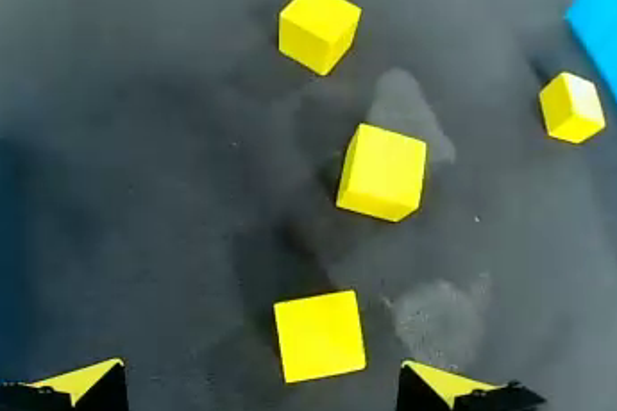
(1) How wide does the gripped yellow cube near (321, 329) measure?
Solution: 3.0 cm
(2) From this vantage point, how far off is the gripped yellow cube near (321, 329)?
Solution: 13.3 cm
